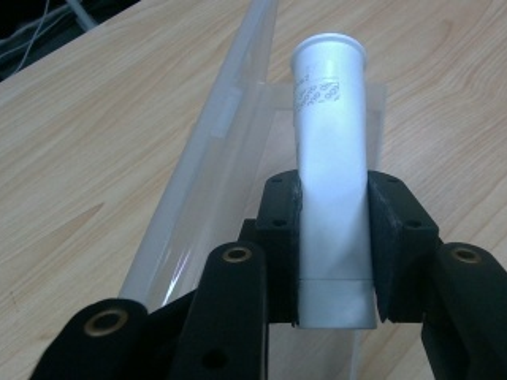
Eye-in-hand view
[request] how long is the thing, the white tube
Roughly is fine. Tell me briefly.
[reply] Maybe 86 millimetres.
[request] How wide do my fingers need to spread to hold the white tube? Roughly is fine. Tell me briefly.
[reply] About 18 millimetres, judging by the image.
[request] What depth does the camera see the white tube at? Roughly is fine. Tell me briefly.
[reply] The camera is 95 millimetres from the white tube.
